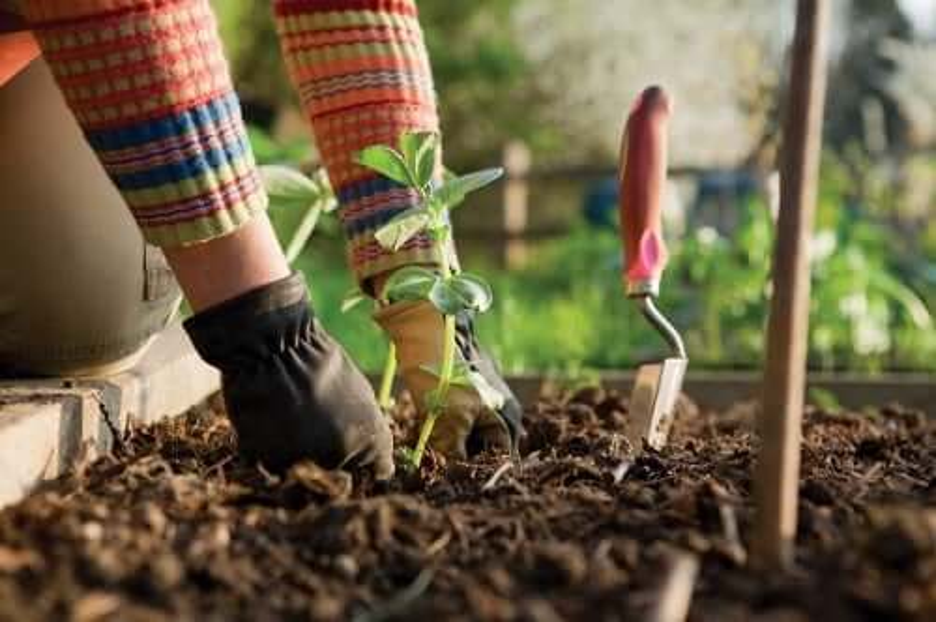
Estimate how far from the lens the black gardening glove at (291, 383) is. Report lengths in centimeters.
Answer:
The depth is 106.1 cm.
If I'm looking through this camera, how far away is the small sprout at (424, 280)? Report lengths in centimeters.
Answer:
Around 111.8 cm.
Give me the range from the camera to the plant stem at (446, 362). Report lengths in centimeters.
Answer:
Somewhere near 114.4 cm.
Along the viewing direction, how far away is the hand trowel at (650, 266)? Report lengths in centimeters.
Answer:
It's roughly 121.4 cm from the lens.
